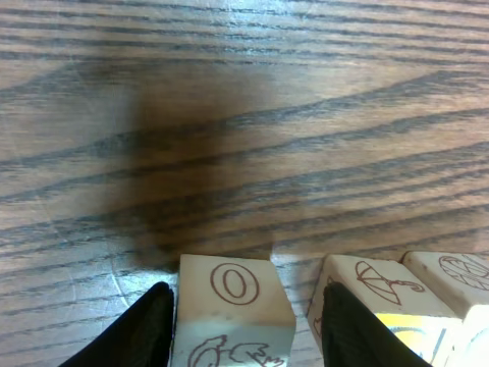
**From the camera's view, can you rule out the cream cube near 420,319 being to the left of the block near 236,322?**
yes

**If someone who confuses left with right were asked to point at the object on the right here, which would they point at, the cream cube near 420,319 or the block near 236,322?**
the block

